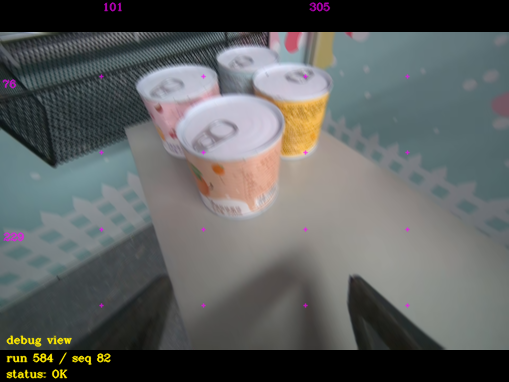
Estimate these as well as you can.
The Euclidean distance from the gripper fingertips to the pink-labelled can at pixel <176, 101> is one hundred forty-eight millimetres.
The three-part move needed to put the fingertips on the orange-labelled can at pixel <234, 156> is thirteen millimetres left, fifty-five millimetres up and thirty-nine millimetres forward.
